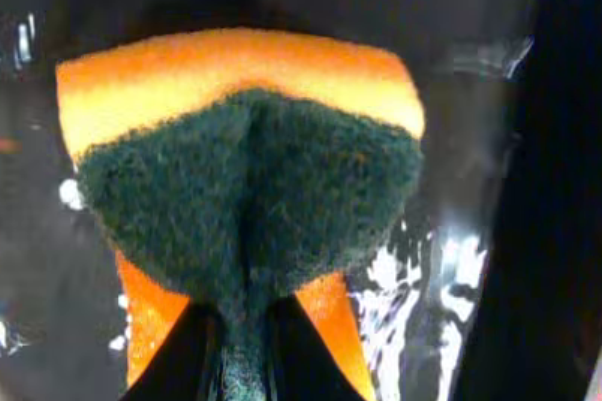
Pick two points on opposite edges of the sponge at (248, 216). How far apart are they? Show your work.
Actual size ~ 5.6 cm
Opposite edges: (99, 216), (397, 216)
Apparent size = 397 - 99 = 298 px
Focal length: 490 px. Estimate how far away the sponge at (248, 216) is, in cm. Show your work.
Depth = focal length * actual size / apparent size = 490 * 5.6 / 298 = 9.2 cm
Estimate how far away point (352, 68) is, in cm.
8.7
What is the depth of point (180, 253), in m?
0.086
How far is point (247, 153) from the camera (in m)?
0.089
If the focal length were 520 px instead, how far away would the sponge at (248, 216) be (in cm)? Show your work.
Depth = focal length * actual size / apparent size = 520 * 5.6 / 298 = 9.8 cm
